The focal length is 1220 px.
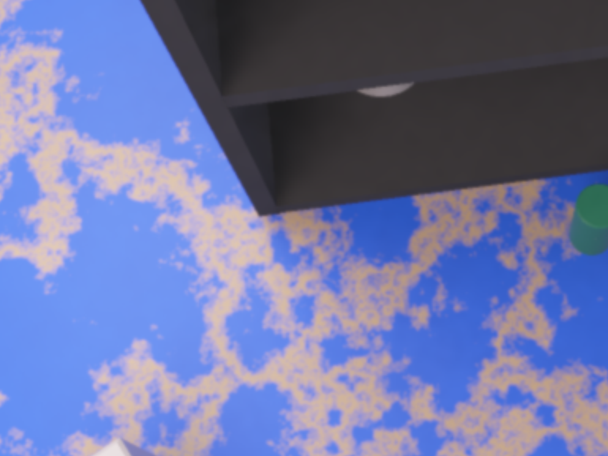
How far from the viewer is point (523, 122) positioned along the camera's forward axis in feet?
2.11

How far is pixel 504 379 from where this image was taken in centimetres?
61.5

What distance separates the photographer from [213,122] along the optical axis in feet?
1.75

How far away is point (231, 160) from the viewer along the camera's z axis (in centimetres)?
57.7

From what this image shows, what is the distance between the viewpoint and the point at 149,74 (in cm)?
69.3

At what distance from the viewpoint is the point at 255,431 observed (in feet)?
2.05

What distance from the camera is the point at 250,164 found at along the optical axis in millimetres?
585

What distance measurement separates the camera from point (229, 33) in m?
0.52

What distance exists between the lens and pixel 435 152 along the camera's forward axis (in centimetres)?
64.4
